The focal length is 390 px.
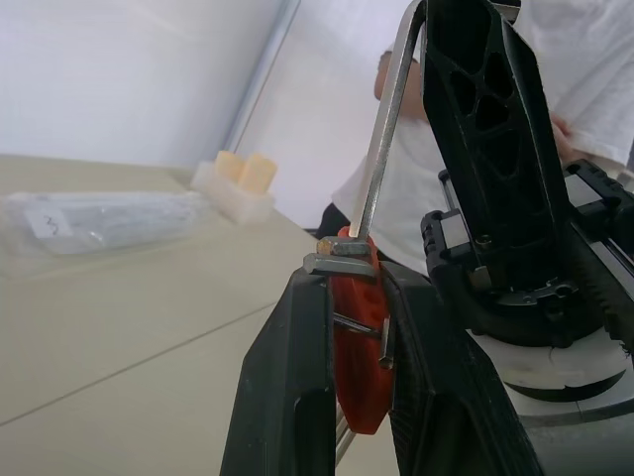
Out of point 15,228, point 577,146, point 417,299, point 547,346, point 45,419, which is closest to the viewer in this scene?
point 417,299

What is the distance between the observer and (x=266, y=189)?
744mm

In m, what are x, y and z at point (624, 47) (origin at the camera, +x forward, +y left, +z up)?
(0.678, -0.544, 0.348)

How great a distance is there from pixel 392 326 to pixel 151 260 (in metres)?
0.431

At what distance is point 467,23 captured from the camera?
84mm

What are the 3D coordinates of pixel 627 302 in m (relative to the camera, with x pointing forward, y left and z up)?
(0.079, -0.064, -0.012)

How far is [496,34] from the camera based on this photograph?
8.1cm

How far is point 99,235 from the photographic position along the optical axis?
16.77 inches

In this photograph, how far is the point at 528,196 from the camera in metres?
0.092

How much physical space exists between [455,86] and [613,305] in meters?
0.059

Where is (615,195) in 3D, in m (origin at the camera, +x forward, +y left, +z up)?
(0.095, -0.074, 0.012)

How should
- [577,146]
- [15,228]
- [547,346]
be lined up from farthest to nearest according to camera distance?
[577,146] > [15,228] > [547,346]

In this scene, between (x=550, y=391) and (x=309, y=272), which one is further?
(x=550, y=391)

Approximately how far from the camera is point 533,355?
11.3 cm

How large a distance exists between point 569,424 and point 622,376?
2.4 centimetres

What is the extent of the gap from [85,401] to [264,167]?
1.694 ft

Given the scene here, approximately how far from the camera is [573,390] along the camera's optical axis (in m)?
0.128

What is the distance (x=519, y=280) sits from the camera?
0.106 metres

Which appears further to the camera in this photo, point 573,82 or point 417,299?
point 573,82

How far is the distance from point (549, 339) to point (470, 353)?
0.058 meters

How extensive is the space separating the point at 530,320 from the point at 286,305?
73mm

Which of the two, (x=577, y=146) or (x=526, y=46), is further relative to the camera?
(x=577, y=146)

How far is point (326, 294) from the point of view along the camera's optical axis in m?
0.078
